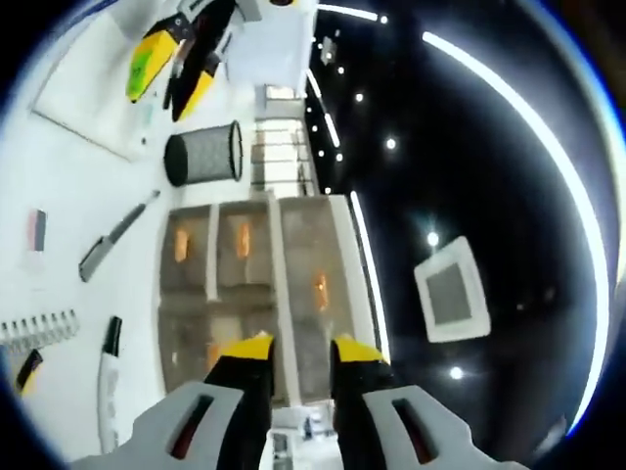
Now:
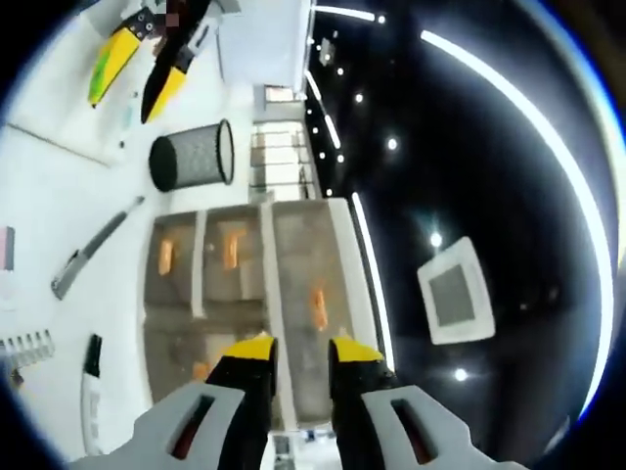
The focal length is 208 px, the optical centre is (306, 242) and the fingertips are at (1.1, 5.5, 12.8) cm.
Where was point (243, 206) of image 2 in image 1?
[248, 201]
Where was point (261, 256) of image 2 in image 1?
[269, 247]
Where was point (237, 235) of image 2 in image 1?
[247, 227]
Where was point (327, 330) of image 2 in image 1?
[329, 320]
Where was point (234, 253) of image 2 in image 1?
[246, 243]
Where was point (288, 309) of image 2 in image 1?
[293, 299]
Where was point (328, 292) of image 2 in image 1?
[330, 286]
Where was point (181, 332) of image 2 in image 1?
[192, 316]
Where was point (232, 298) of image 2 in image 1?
[242, 285]
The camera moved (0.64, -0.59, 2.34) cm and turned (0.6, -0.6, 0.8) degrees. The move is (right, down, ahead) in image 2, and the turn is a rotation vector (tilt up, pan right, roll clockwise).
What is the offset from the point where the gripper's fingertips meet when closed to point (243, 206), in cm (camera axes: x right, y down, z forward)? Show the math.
Match in image 1: (248, 201)
Lens distortion: too large to triangulate
Depth: about 20.8 cm
Right of the camera: about -6.7 cm
Down from the camera: about -3.8 cm
From the fingertips = (right, down, depth) - fingertips = (-6.7, -3.8, 20.8) - (1.1, 5.5, 12.8) = (-7.8, -9.3, 8.0) cm
Would the fingertips close on that exact spot? no
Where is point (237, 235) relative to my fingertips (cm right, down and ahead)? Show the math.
Match in image 1: (247, 227)
Lens distortion: too large to triangulate
Depth: about 19.3 cm
Right of the camera: about -6.7 cm
Down from the camera: about -0.7 cm
From the fingertips = (right, down, depth) - fingertips = (-6.7, -0.7, 19.3) - (1.1, 5.5, 12.8) = (-7.8, -6.2, 6.5) cm
Would the fingertips close on that exact spot? no
